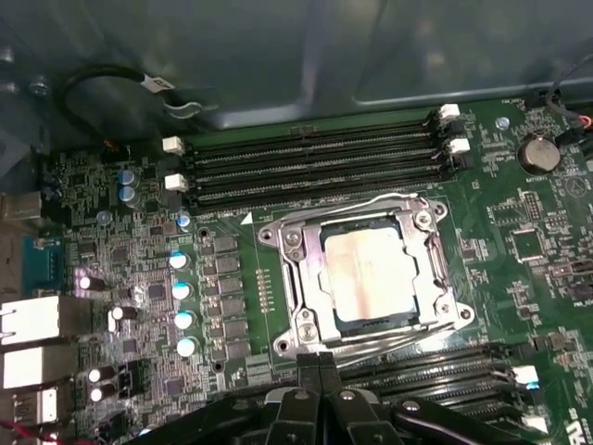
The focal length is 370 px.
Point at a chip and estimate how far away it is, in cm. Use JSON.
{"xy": [227, 264], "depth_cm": 18.0}
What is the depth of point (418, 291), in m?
0.182
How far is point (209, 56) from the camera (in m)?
0.154
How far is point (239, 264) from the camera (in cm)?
18.7
